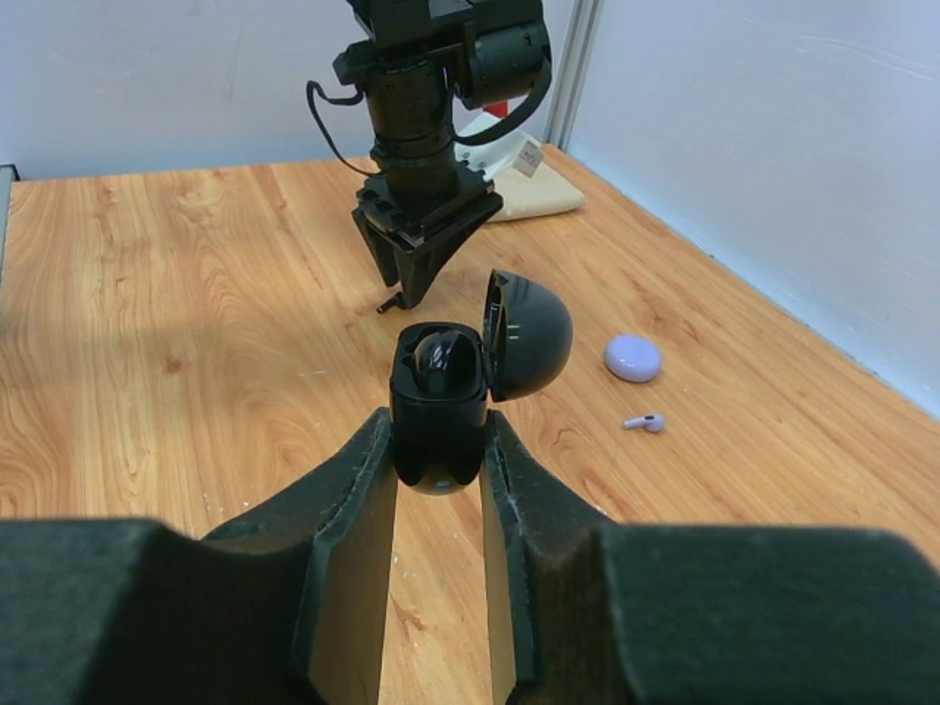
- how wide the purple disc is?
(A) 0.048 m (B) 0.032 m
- A
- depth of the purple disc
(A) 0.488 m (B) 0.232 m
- A
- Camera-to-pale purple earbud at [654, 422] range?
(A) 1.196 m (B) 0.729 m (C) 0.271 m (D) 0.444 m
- D
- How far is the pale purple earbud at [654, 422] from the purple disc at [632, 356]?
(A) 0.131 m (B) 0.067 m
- B
